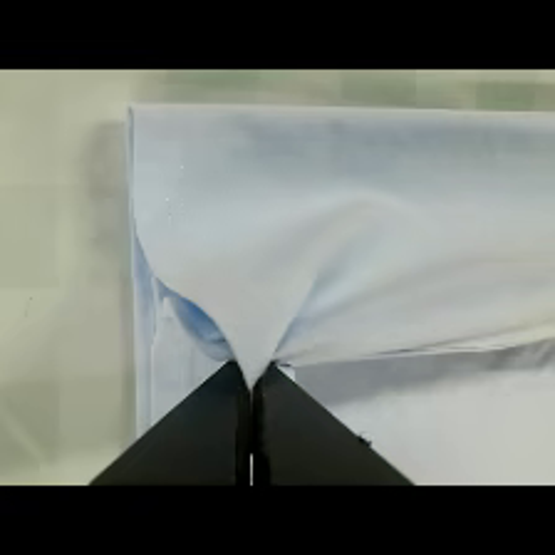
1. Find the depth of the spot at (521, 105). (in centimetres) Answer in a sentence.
Its depth is about 30.1 cm.
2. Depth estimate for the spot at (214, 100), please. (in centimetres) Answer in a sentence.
I'd estimate 23.5 cm.
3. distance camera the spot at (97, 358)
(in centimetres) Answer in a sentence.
The depth is 24.3 cm.
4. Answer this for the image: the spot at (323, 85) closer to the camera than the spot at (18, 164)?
Nope
